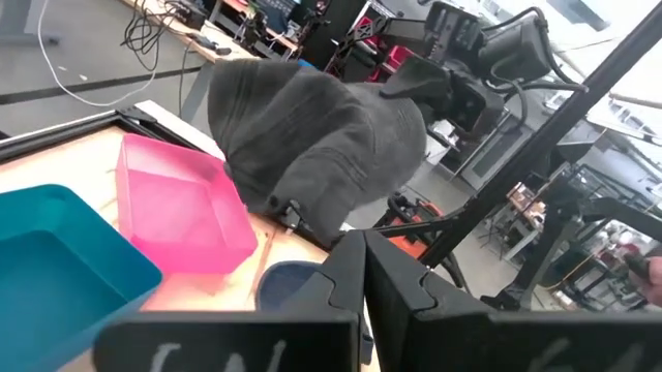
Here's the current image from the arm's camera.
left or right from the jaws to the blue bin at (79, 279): Left
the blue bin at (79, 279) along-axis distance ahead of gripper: 9.4 inches
